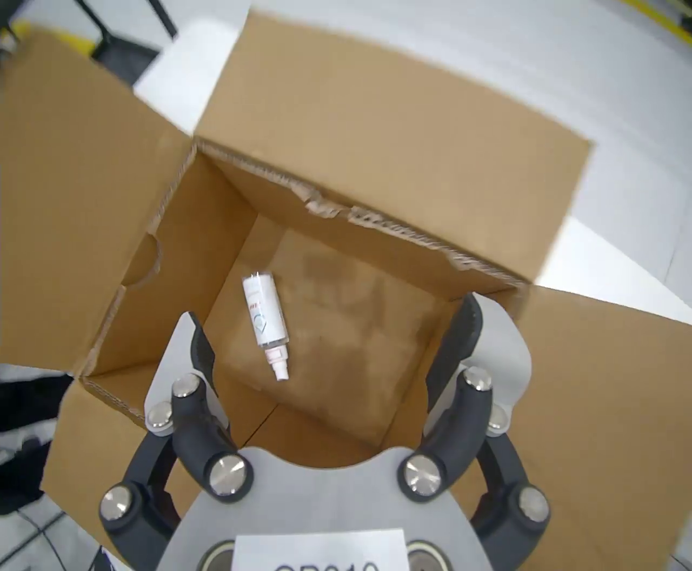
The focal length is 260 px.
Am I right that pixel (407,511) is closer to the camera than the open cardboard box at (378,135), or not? Yes
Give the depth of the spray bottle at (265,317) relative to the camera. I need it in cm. 31.5
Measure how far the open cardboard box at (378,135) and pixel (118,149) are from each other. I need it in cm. 19.5
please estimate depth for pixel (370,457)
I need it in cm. 30.2
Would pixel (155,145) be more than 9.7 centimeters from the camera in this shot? Yes
